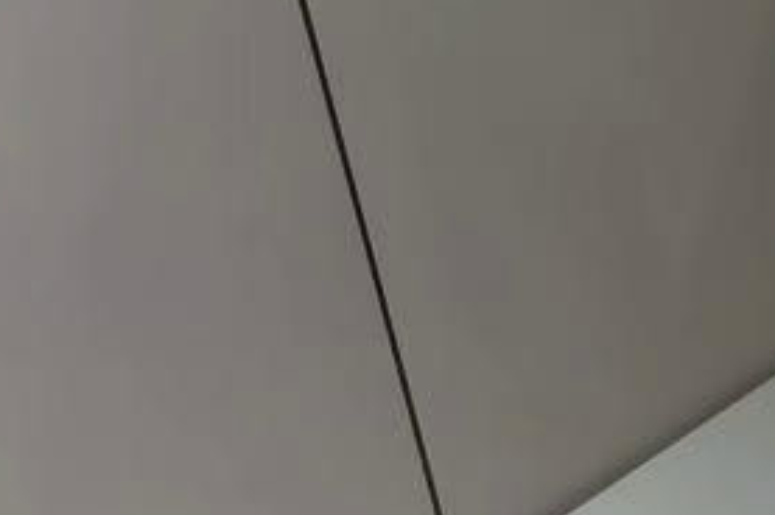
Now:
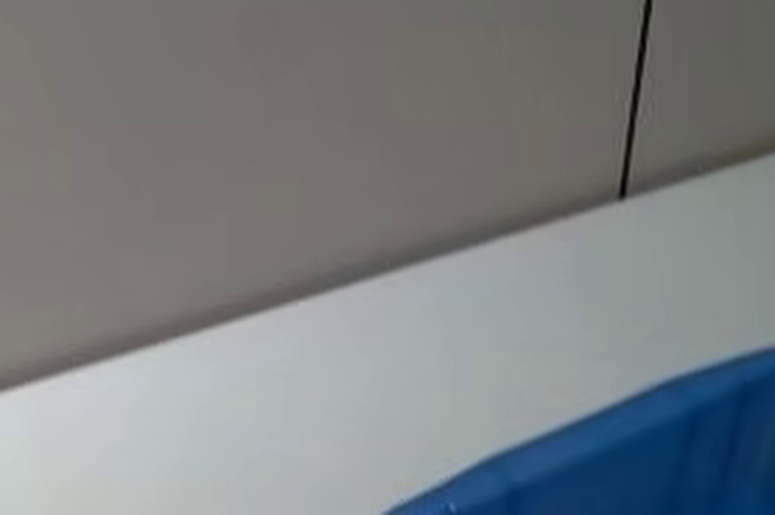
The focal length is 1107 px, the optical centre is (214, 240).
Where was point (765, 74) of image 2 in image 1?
[544, 439]
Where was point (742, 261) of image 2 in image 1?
out of view
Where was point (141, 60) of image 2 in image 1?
out of view
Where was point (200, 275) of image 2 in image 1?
out of view
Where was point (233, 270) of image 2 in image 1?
out of view
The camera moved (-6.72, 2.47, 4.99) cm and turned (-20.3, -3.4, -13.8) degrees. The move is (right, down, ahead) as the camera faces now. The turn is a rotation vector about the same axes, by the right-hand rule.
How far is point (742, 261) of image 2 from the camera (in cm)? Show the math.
In image 1: out of view, so can't triangulate
Depth by eye: about 52.6 cm
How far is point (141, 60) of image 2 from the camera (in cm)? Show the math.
In image 1: out of view, so can't triangulate
Depth by eye: about 43.1 cm
